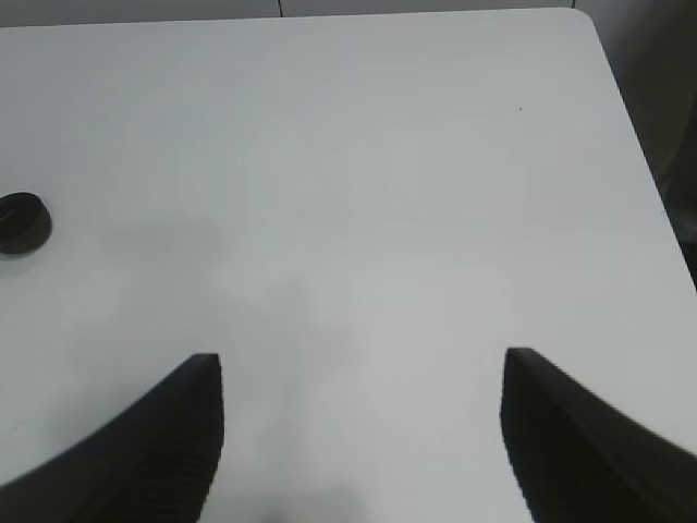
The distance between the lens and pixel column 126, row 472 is 7 centimetres.
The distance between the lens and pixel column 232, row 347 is 40 centimetres.
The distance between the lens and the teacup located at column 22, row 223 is 44 centimetres.
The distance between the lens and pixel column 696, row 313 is 42 centimetres.
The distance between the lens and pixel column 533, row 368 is 10 centimetres.
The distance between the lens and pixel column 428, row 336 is 40 centimetres.
